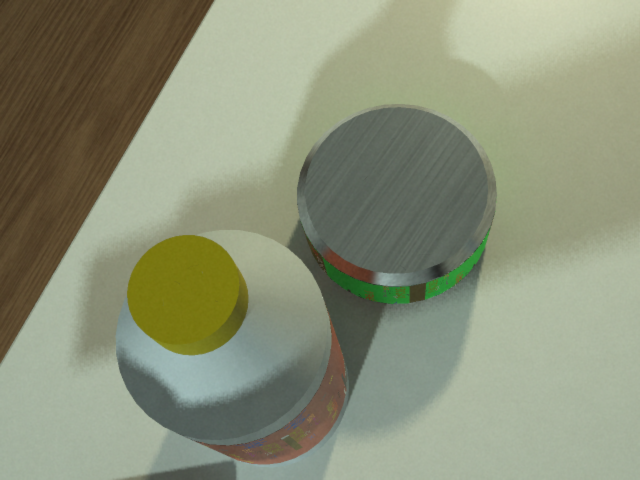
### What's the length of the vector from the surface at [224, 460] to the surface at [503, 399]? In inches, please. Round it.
5 inches

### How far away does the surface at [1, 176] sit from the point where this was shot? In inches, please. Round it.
53 inches

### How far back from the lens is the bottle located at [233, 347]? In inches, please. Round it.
9 inches

